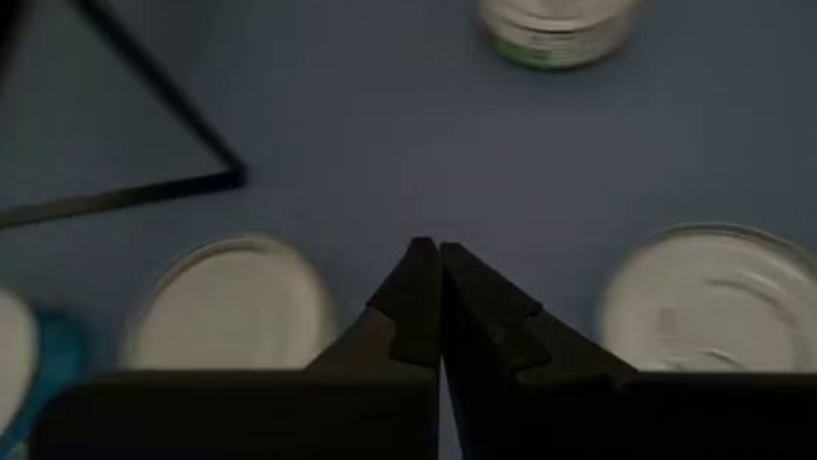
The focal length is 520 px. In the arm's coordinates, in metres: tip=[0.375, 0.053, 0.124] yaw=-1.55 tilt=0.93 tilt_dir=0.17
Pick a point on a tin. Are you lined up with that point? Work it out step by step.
Tin: pixel (230, 308)
Spot straight below the gripper: (485, 379)
Gap right in the image: about -0.099 m
Gap up in the image: about 0.025 m
Image right, in the arm's axes = (cos(yaw), sin(yaw)) = (cos(-1.55), sin(-1.55)) = (0.021, -1.000)
Image up, in the arm's axes = (-sin(yaw), cos(yaw)) = (1.000, 0.021)
Move = gap right * image right + gap up * image up = -0.099 * (0.021, -1.000) + 0.025 * (1.000, 0.021) = (0.023, 0.100) m
Goal = tip + move = (0.375, 0.053) + (0.023, 0.100) = (0.398, 0.153) m
Distance to move = sqrt(0.023^2 + 0.100^2) = 0.103 m
Lined up (within 0.02 m)? 0.103 >= 0.02, so no
